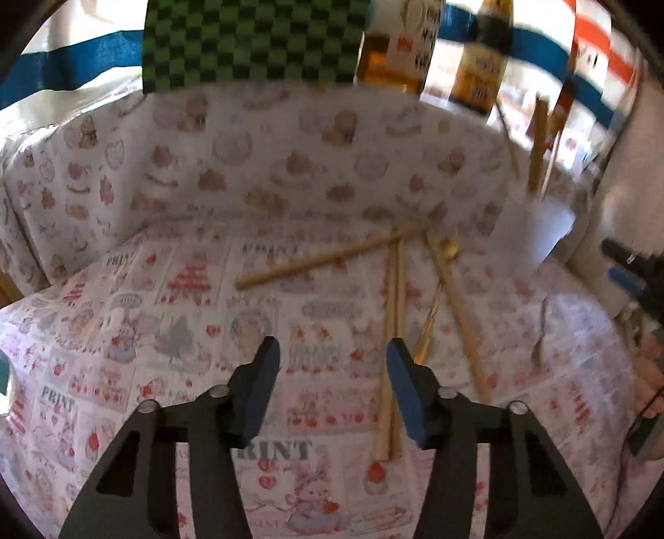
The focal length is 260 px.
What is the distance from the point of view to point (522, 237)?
0.734 ft

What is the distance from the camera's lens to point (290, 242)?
0.235 m

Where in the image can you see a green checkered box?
[253, 42]

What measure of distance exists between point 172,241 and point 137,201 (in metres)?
0.067

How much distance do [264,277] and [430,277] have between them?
0.497ft

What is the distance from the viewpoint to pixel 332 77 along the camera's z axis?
15.2cm

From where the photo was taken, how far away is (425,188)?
265 mm

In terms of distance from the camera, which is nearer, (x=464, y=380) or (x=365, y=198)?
(x=464, y=380)

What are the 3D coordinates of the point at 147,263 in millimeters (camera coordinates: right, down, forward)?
(-167, -13, 189)

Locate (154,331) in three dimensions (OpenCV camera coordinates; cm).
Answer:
(-12.5, 3.9, 14.7)

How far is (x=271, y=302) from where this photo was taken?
0.184 m

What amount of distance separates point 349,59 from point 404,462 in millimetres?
275

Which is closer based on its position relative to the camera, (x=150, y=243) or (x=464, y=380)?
(x=464, y=380)

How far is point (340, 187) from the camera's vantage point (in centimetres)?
24.6

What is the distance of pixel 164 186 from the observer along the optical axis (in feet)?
0.660

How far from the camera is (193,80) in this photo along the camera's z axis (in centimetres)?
12.9

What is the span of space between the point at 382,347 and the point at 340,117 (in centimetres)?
19.1

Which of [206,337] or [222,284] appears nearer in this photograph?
[206,337]

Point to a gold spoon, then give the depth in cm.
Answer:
(431, 324), 19.0 cm
